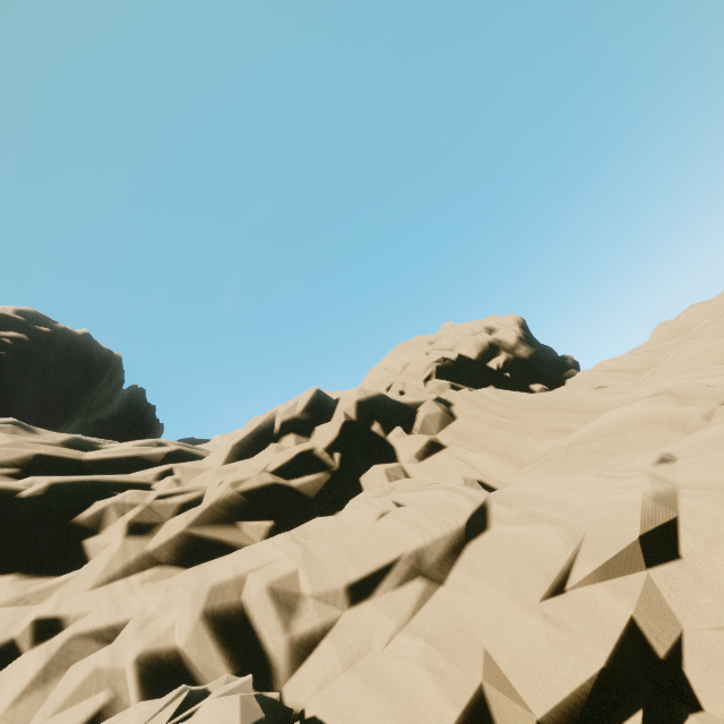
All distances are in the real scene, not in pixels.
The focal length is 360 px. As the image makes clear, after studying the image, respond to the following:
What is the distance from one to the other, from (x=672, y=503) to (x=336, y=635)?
552 centimetres

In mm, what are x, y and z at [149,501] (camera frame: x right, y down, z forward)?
(-6075, 4001, 10367)

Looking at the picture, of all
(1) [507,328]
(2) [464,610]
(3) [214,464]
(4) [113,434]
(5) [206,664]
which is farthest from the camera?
(4) [113,434]

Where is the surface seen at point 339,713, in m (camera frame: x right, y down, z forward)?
(-0.28, 4.45, 4.58)

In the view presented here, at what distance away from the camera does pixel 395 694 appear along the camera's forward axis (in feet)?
14.3

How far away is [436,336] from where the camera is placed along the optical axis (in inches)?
958

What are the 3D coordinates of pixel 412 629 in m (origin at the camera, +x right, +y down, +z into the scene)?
(0.74, 3.94, 5.34)

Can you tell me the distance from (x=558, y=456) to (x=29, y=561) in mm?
13971

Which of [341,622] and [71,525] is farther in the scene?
[71,525]

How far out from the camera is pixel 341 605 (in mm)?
6188

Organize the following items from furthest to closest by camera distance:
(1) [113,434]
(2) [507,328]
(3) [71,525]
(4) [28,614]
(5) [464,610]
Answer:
(1) [113,434] > (2) [507,328] > (3) [71,525] > (4) [28,614] > (5) [464,610]

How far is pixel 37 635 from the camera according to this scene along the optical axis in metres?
7.39

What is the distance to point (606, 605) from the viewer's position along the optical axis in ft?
16.1

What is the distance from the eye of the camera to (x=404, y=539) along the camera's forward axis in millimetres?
6715

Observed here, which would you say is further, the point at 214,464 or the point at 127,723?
the point at 214,464

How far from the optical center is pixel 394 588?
617cm

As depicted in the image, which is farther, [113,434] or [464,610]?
[113,434]

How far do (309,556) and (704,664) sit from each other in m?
5.80

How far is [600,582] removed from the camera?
202 inches

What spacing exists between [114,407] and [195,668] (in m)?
55.7

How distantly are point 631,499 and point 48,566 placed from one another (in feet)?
42.7

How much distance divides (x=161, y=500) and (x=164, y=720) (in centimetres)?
707

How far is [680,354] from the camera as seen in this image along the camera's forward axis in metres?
15.1
